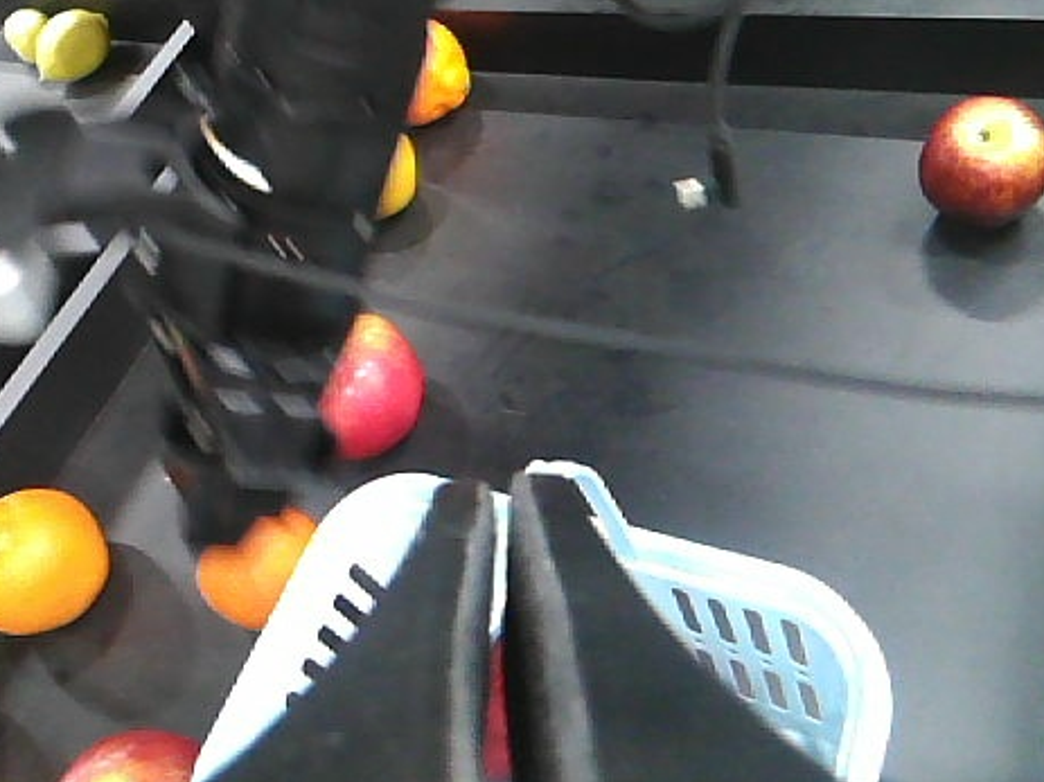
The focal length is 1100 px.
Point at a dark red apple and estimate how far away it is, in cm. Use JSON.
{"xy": [988, 154], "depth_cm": 65.0}
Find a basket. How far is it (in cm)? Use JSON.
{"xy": [763, 625], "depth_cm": 48.0}
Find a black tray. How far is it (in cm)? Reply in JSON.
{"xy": [984, 530], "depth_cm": 59.3}
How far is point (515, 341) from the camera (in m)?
0.767
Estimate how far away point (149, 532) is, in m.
0.788
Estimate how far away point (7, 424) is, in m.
0.804
